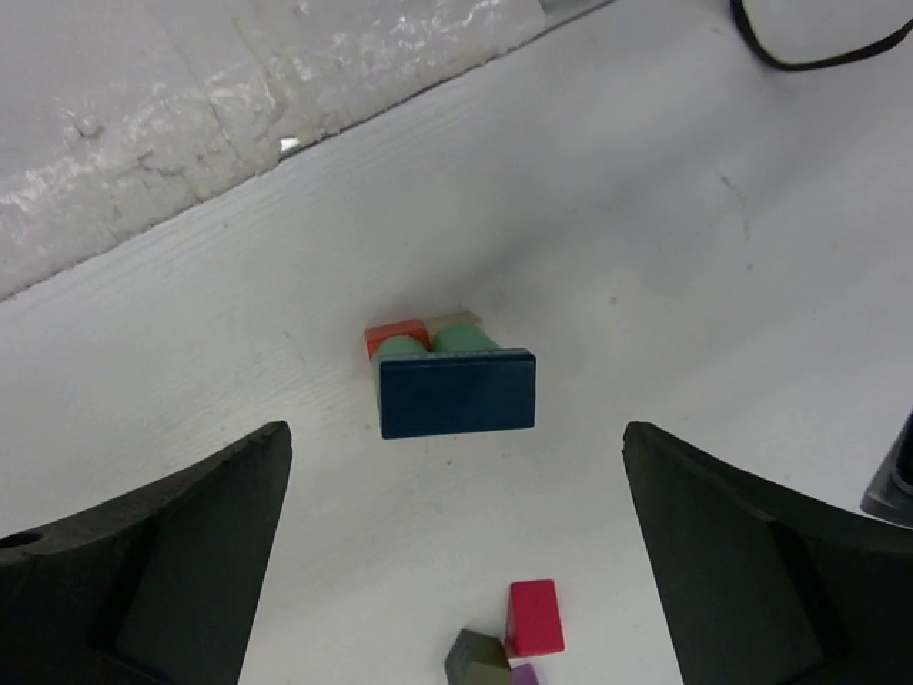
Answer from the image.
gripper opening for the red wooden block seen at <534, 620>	0.031 metres
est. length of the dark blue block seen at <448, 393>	0.059 metres
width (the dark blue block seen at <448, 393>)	0.031 metres
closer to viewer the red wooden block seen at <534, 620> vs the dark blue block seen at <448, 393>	the dark blue block
